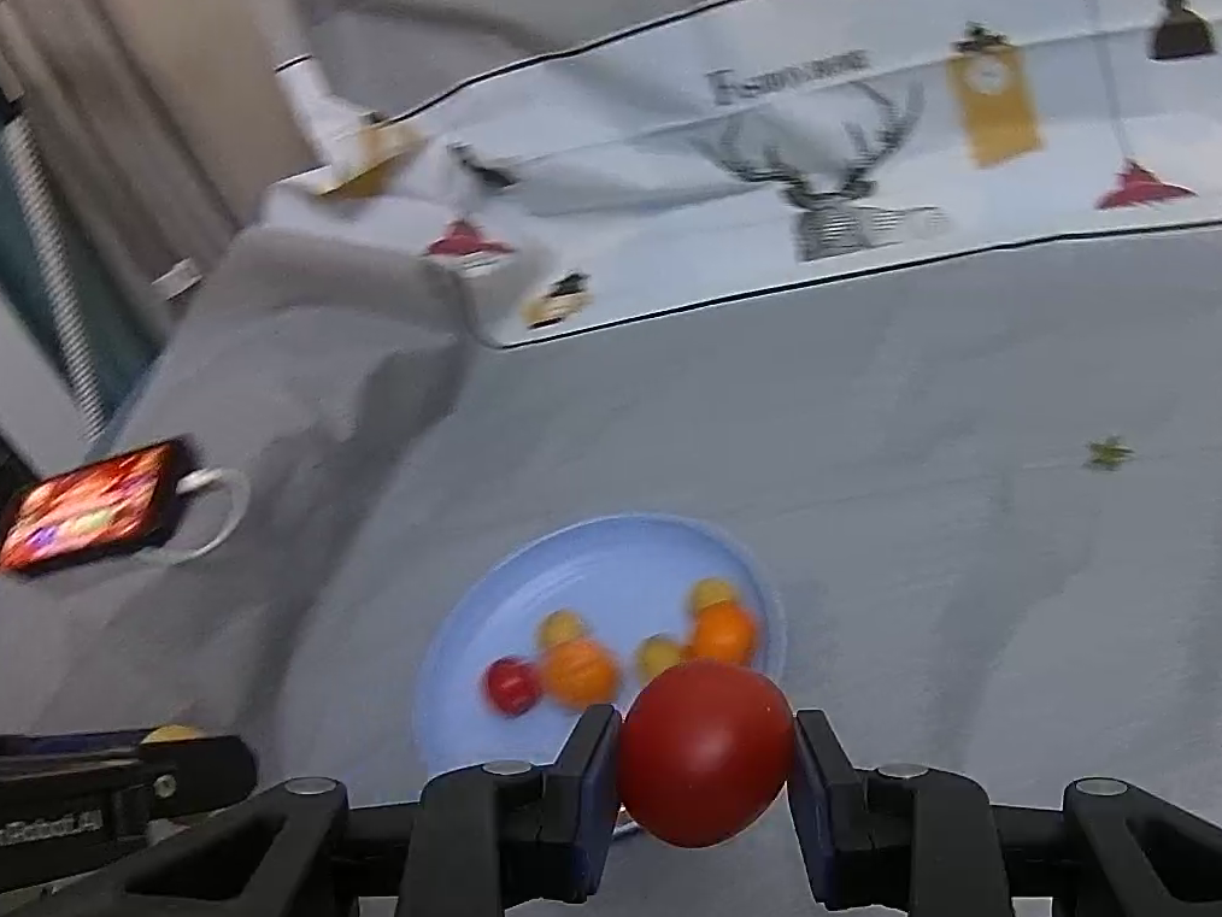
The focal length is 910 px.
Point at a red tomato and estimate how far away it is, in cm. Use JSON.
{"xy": [706, 741], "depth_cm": 13.0}
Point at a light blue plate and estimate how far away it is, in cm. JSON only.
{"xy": [627, 572], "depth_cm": 50.8}
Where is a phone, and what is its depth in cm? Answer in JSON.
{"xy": [124, 501], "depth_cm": 43.9}
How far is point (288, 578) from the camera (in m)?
0.501
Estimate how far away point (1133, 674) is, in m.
0.376
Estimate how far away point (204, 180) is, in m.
1.002
